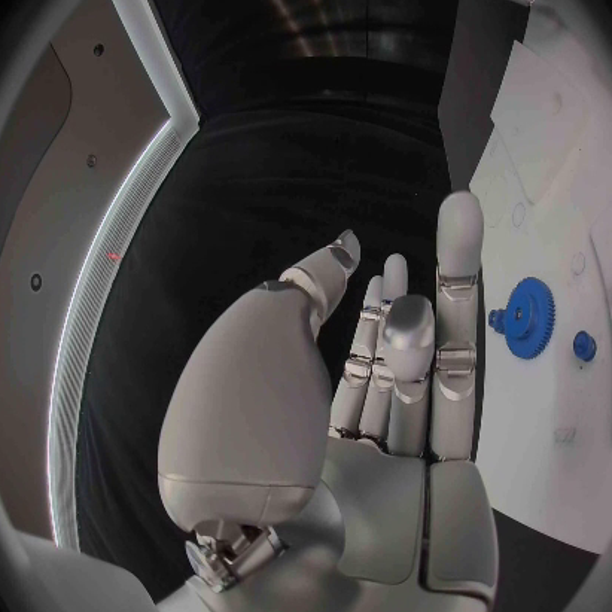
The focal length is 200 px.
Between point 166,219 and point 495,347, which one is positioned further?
point 166,219

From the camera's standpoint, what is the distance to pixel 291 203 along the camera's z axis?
832mm

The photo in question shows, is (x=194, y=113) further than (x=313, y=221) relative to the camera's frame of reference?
Yes

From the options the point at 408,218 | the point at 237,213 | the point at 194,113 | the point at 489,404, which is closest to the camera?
the point at 489,404

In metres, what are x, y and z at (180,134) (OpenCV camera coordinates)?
(-1.069, -1.169, 1.326)

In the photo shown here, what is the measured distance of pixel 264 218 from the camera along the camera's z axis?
841 millimetres

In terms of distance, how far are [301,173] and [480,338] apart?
0.894 m

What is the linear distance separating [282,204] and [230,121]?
3.410 feet

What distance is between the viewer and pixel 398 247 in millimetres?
664

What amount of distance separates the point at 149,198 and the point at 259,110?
96.0 centimetres

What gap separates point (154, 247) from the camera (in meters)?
1.010

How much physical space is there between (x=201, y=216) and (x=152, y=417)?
31.87 inches

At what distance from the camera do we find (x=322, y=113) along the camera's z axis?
103.0 centimetres

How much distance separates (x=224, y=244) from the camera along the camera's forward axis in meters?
0.851

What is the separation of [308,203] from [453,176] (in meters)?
0.566

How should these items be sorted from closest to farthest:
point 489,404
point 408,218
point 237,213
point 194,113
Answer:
point 489,404, point 408,218, point 237,213, point 194,113

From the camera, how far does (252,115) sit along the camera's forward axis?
4.017 ft

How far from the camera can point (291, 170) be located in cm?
90.3

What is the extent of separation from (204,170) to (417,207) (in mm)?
1227

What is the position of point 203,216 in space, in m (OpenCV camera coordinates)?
(-0.537, -0.376, 0.959)

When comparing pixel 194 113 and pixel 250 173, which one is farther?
pixel 194 113

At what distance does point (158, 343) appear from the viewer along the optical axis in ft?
2.580

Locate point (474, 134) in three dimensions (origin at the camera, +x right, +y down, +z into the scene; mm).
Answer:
(303, -260, 246)
